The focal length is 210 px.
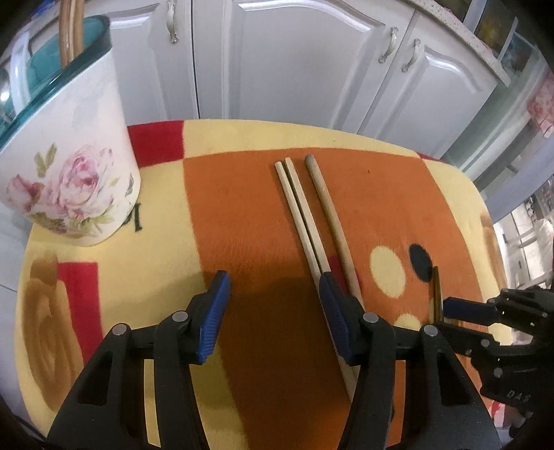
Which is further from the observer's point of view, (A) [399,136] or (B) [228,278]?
(A) [399,136]

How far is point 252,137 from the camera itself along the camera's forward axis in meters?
0.182

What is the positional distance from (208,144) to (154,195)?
66 millimetres

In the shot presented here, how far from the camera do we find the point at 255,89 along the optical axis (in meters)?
0.412

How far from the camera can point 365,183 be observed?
6.85 inches

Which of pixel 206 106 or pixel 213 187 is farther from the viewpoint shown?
pixel 206 106

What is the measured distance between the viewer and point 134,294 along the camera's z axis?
111mm

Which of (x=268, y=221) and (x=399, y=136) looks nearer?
(x=268, y=221)

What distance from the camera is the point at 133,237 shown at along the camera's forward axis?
12.8 cm

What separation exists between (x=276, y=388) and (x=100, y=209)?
0.500 feet

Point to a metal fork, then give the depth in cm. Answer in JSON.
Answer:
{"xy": [436, 290], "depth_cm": 13.3}

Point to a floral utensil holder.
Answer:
(69, 166)

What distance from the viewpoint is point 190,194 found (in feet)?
0.486

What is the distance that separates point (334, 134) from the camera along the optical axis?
0.652 ft

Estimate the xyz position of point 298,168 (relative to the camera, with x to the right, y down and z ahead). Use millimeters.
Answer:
(20, -47, 170)

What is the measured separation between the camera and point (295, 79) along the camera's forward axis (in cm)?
39.6

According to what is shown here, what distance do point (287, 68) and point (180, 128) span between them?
0.329 m

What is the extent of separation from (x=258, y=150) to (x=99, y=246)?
152 mm

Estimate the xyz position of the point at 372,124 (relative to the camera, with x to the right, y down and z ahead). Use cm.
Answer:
(28.4, -29.4, 52.1)
